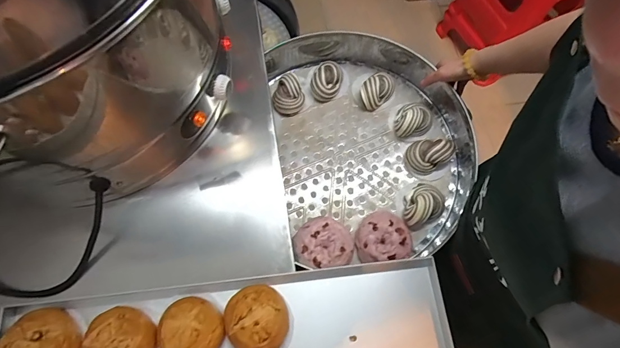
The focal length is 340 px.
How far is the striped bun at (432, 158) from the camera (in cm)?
71.4
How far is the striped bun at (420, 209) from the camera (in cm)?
67.1
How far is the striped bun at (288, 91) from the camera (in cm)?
75.1
